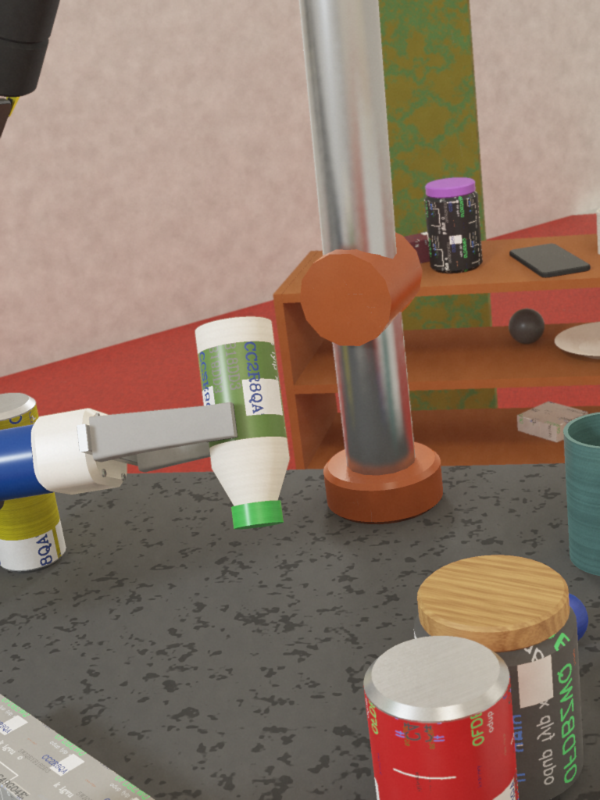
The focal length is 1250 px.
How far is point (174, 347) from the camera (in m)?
4.119
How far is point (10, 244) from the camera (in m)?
3.956
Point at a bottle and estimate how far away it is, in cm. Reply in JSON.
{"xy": [257, 412], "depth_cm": 73.7}
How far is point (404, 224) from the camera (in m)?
2.674
